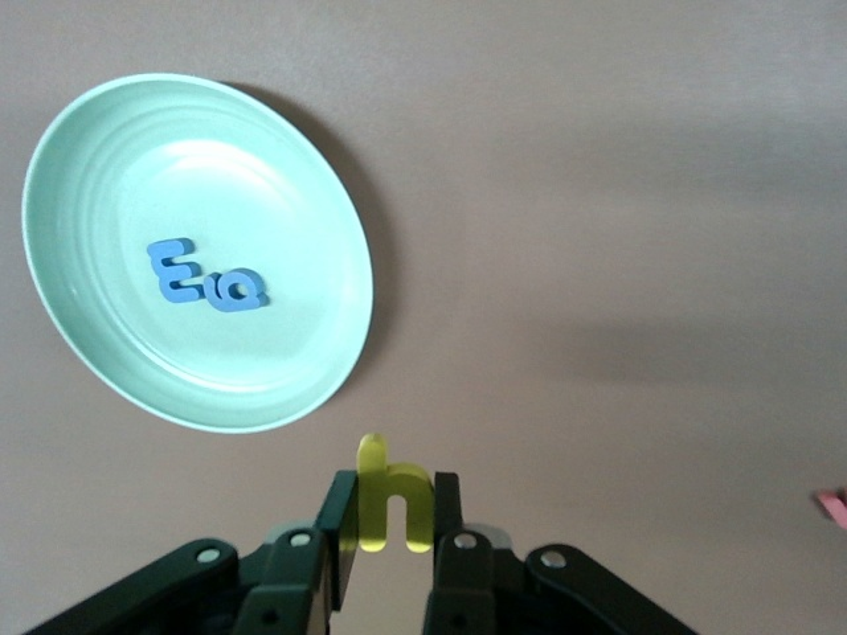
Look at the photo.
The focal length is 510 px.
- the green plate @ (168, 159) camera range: 278mm
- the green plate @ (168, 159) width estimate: 196mm
